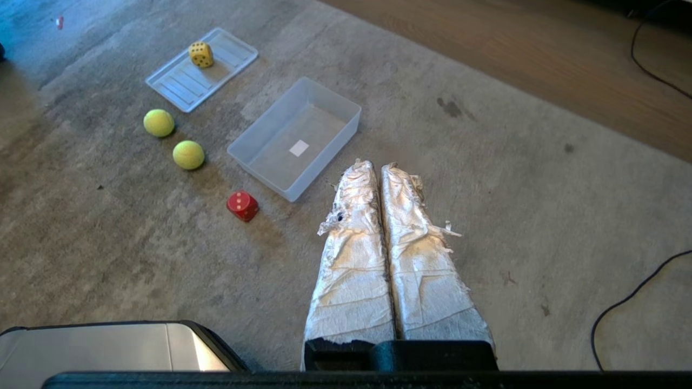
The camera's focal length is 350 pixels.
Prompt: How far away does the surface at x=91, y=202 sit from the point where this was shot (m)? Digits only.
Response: 0.801

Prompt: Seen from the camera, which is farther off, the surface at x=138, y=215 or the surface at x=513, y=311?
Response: surface at x=138, y=215

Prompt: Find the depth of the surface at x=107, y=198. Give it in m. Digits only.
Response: 0.803

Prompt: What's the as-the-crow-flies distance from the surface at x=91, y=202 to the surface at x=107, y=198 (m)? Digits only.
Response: 0.038

